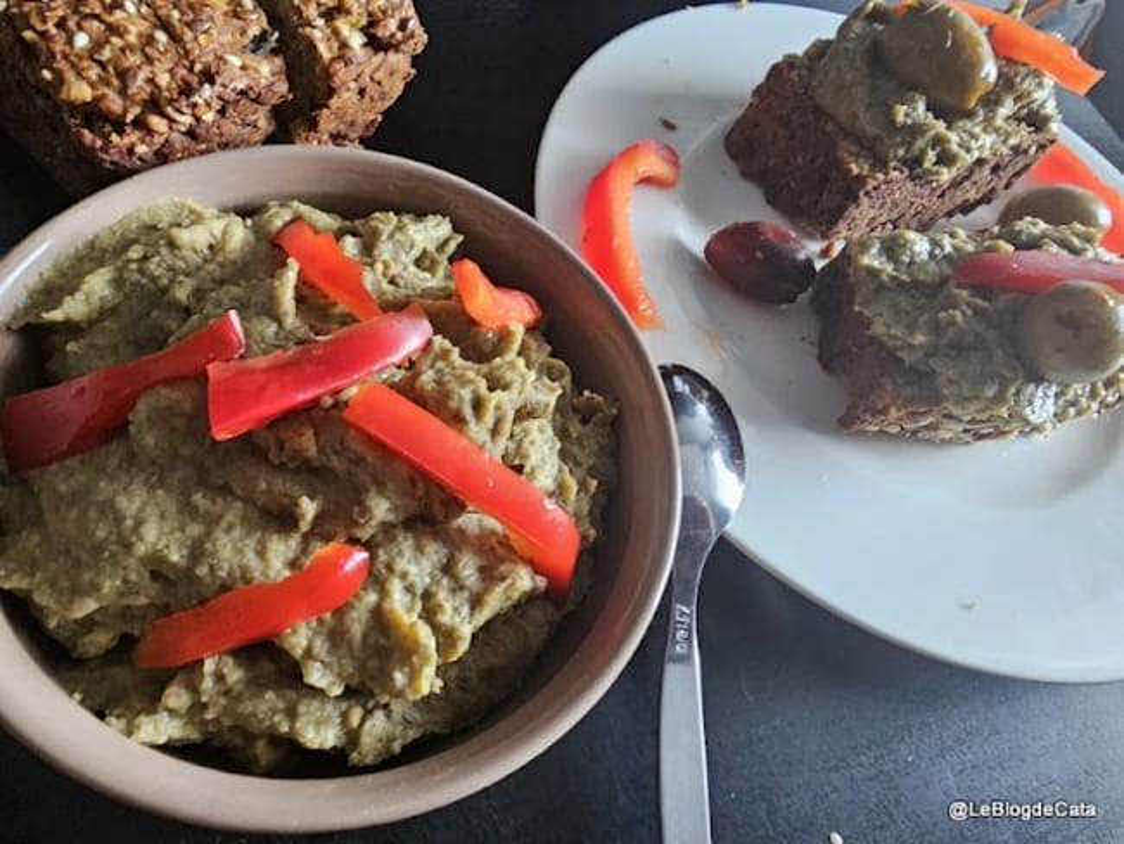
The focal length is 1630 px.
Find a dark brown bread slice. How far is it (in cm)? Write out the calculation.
Position in the image: (848, 170)
Endpoints: (727, 139), (996, 194)
Size in the image = √((996 - 727)² + (194 - 139)²) = 275 px
Physical size ≈ 6.6 cm
Depth = focal length · physical size / size in the image = 1630 · 6.6 / 275 = 39.1 cm
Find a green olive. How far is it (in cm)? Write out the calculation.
Position in the image: (1059, 208)
Endpoints: (1007, 203), (1111, 211)
Size in the image = √((1111 - 1007)² + (211 - 203)²) = 104 px
Physical size ≈ 2.6 cm
Depth = focal length · physical size / size in the image = 1630 · 2.6 / 104 = 40.8 cm
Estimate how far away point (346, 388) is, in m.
0.271
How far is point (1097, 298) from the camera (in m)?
0.350
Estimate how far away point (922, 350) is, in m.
0.360
